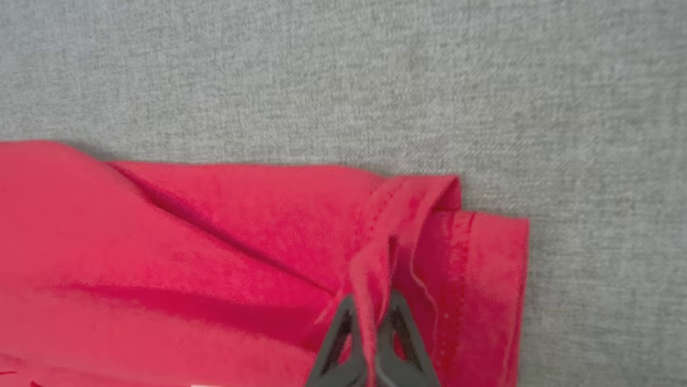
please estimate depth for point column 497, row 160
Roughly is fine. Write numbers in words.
four inches

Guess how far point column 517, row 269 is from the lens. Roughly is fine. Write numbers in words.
four inches

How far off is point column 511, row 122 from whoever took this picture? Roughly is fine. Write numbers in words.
four inches

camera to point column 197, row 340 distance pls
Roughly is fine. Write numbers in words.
five inches

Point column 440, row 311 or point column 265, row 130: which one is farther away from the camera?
point column 265, row 130

